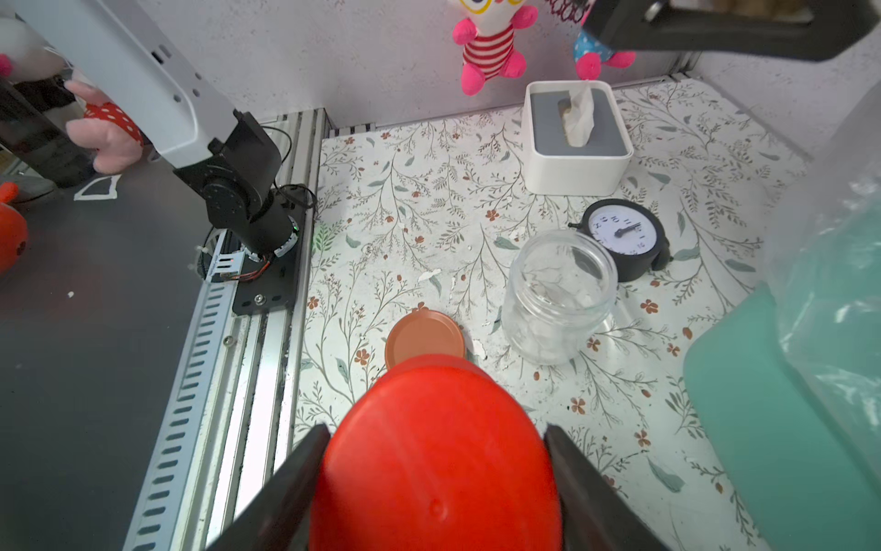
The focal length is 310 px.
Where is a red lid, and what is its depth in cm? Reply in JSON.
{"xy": [438, 475], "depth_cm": 7.7}
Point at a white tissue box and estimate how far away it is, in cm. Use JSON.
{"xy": [564, 169], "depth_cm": 40.0}
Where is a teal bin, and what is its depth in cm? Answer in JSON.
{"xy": [763, 406], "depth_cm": 20.2}
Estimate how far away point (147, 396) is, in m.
0.319
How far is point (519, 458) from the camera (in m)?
0.080
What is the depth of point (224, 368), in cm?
32.9
